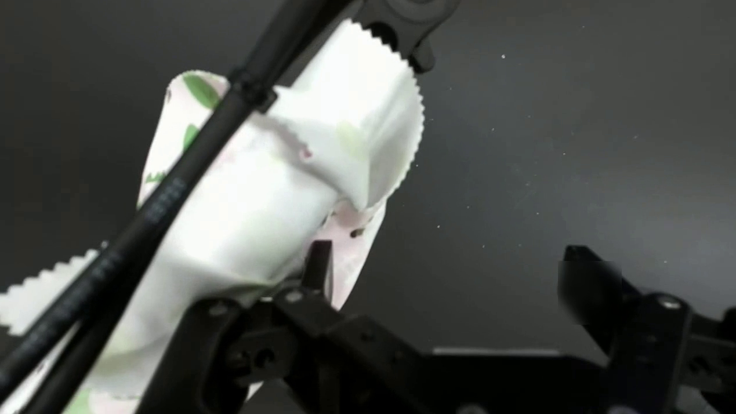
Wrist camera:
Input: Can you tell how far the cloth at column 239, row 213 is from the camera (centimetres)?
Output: 11.1 centimetres
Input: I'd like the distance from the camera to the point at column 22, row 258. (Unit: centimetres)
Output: 32.6 centimetres
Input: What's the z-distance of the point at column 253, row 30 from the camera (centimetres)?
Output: 32.4 centimetres
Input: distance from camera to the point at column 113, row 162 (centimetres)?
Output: 32.4 centimetres
